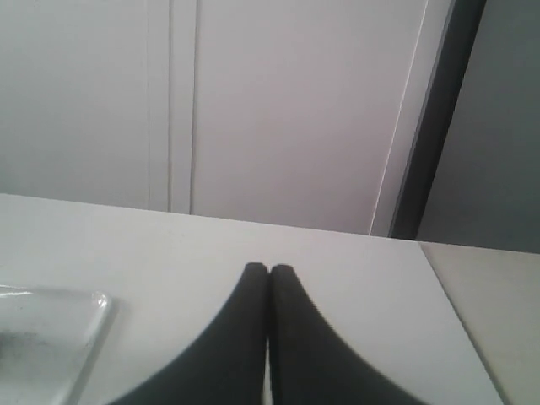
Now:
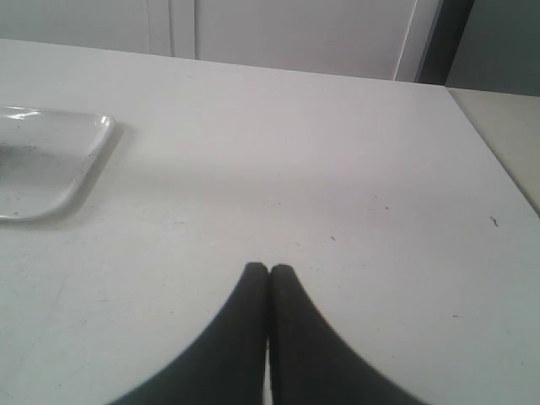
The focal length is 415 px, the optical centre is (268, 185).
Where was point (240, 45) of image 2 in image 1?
[230, 176]
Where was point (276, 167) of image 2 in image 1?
hidden
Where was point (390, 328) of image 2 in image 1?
out of view
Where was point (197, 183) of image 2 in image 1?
hidden
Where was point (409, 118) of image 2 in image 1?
[383, 281]
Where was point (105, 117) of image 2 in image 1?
[103, 297]
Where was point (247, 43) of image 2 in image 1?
[237, 174]
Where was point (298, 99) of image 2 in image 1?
[281, 260]
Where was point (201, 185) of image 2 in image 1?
hidden
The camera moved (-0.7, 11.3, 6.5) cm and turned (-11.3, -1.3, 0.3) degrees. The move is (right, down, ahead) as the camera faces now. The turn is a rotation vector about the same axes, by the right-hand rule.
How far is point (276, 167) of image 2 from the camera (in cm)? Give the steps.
Same point in image 1: hidden, so can't triangulate
Depth by eye ≈ 45.4 cm
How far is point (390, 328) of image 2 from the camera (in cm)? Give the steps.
Same point in image 1: out of view, so can't triangulate
Depth by eye ≈ 29.9 cm
